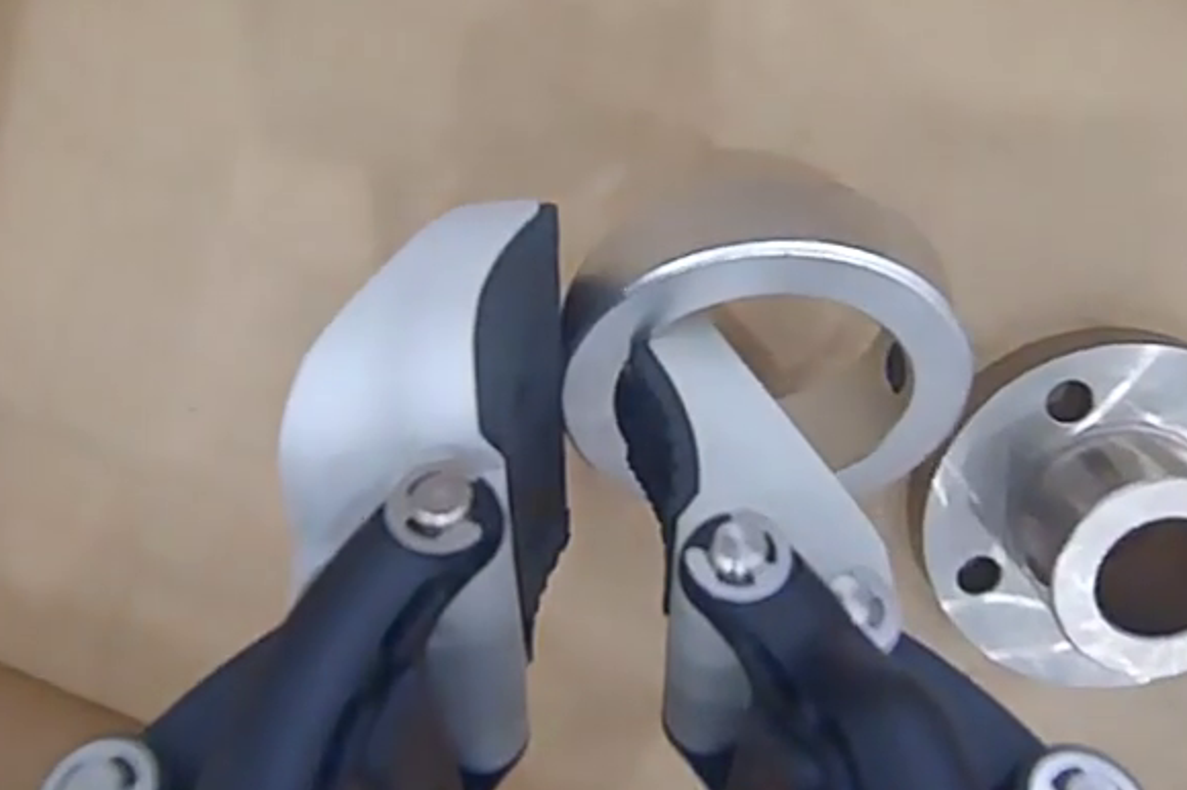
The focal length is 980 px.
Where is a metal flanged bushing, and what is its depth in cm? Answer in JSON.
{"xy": [1122, 504], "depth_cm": 12.6}
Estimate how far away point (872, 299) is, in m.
0.121
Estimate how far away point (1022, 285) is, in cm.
14.4
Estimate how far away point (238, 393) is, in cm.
15.8
